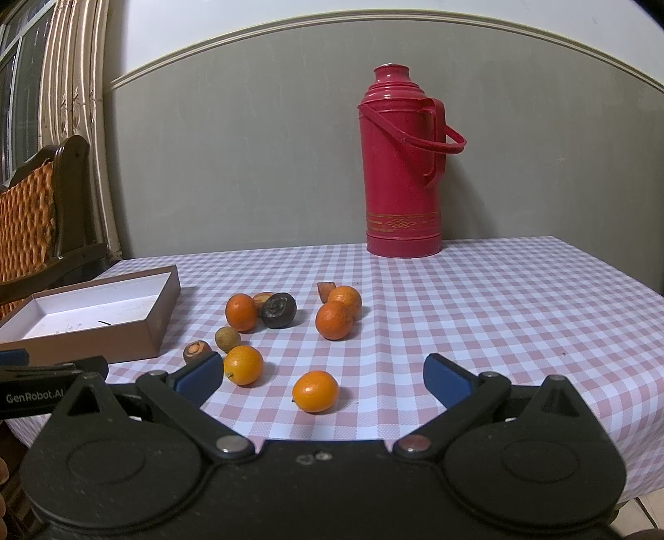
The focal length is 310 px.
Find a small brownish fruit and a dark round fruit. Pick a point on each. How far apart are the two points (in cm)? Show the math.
Small brownish fruit: pixel (227, 339), depth ≈ 28.2 cm
Dark round fruit: pixel (279, 310), depth ≈ 32.8 cm
Difference across the image ≈ 5.0 cm
Depth difference = 32.8 - 28.2 = 4.6 cm
Straight-line distance = √(difference across the image² + depth difference²) = √(5.0² + 4.6²) = 6.8 cm
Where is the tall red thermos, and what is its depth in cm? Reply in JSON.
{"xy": [403, 166], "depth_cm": 47.7}
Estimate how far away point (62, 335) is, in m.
0.246
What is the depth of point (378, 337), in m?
0.293
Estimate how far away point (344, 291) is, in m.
0.329
